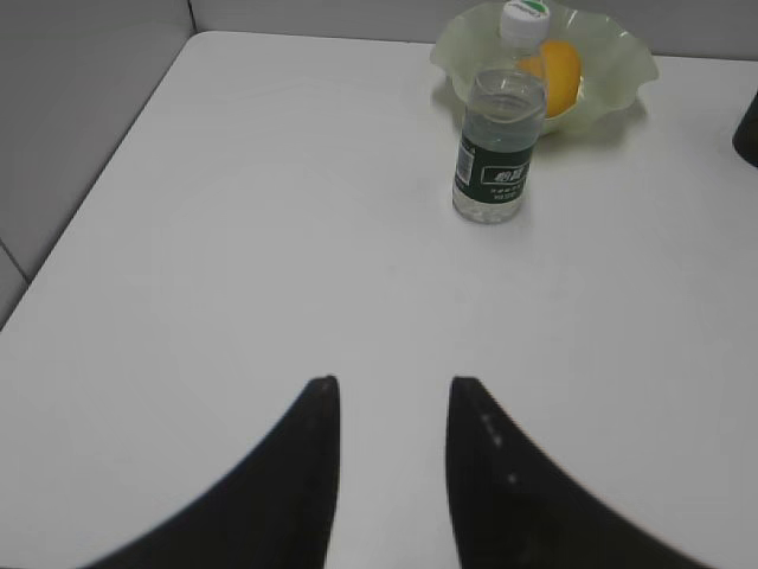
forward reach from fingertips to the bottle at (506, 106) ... 33 centimetres
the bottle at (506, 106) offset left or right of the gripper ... right 9 centimetres
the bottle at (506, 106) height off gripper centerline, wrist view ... up 3 centimetres
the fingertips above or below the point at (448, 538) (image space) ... above
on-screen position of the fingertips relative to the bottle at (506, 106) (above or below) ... below
